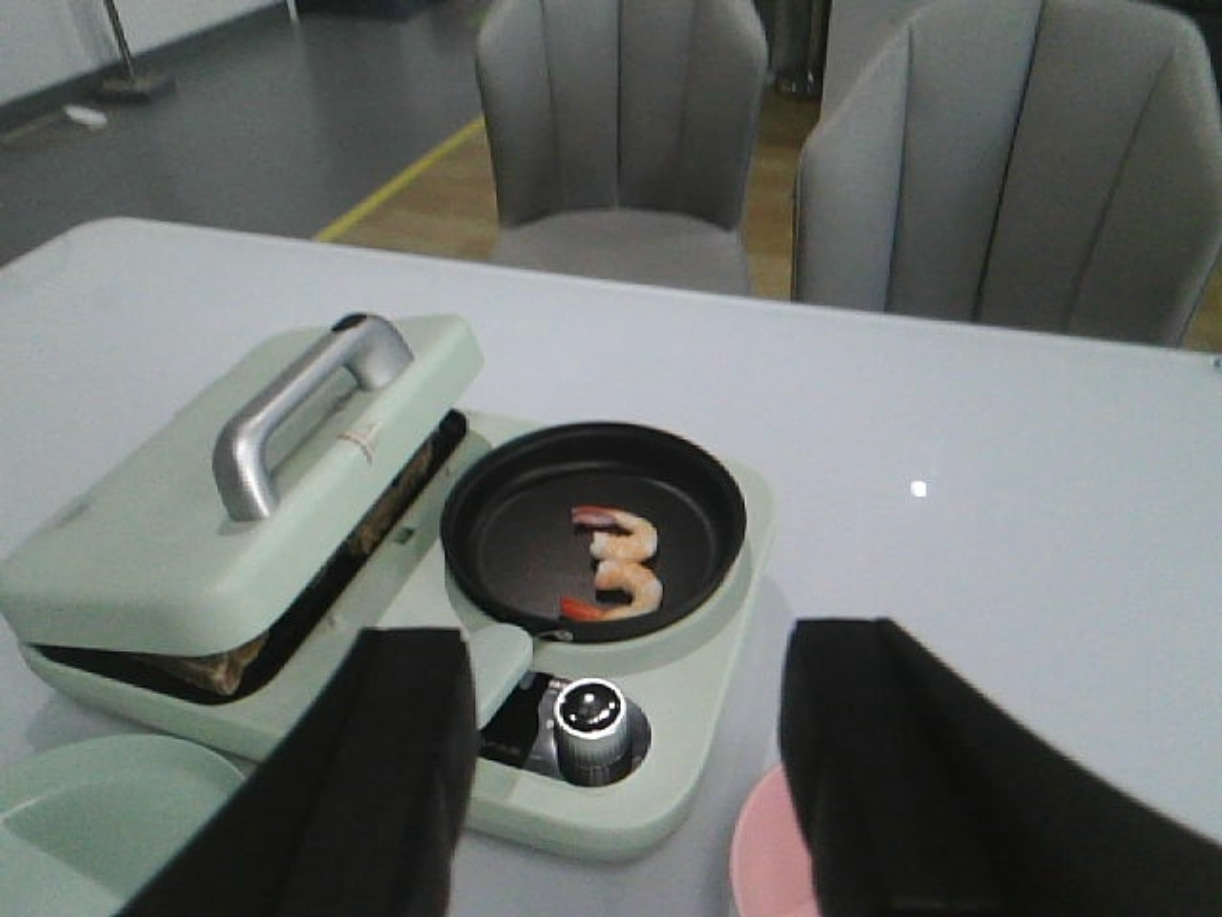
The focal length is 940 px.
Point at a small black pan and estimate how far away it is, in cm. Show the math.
Pixel: (510, 543)
Endpoints: (442, 532), (743, 532)
Size in the image = 743 - 442 = 301 px
True size ~ 16.0 cm
Depth = focal length * true size / size in the image = 940 * 16.0 / 301 = 50.0 cm
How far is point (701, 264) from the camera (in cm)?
159.2
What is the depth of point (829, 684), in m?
0.10
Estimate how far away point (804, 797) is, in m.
0.10
